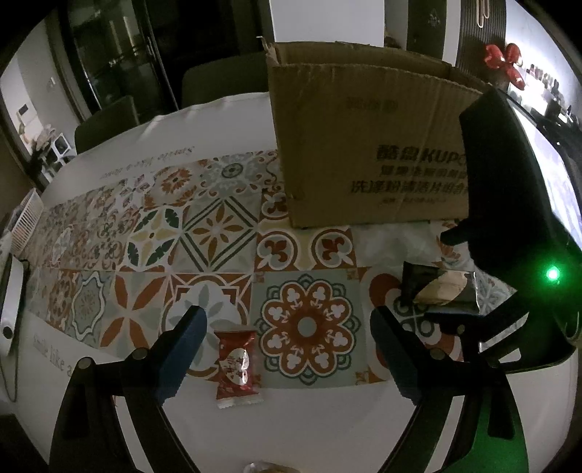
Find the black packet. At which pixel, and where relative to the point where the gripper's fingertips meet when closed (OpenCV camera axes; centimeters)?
[440,291], offset (12.8, 0.2, 2.4)

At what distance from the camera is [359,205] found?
186mm

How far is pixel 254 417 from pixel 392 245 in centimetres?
19.2

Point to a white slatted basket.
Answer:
(25, 218)

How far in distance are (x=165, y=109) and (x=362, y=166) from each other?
65.08 inches

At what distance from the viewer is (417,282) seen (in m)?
0.162

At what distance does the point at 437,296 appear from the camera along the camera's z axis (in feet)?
0.503

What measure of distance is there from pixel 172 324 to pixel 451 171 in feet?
0.915

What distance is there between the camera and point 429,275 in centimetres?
16.1

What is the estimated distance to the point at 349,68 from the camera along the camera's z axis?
0.285ft

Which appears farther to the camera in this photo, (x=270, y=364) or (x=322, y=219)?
(x=322, y=219)

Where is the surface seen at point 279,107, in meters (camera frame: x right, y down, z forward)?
(-0.005, -0.080, 0.110)

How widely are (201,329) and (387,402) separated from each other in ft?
0.467

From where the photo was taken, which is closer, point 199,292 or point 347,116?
point 347,116

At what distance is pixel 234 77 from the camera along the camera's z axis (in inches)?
17.63

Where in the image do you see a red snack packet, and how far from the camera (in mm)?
[236, 364], 138 mm

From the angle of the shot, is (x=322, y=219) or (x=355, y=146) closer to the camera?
(x=355, y=146)

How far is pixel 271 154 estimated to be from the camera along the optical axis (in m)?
0.292

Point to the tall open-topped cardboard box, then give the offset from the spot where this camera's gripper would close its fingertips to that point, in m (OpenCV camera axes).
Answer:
(363, 145), offset (0.050, -0.102, 0.001)

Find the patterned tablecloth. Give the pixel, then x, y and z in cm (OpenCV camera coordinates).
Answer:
[203, 233], at (-9.0, -1.5, 22.8)

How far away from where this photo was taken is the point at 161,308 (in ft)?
0.605

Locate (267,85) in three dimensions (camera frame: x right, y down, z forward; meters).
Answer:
(-0.054, -0.414, 0.463)
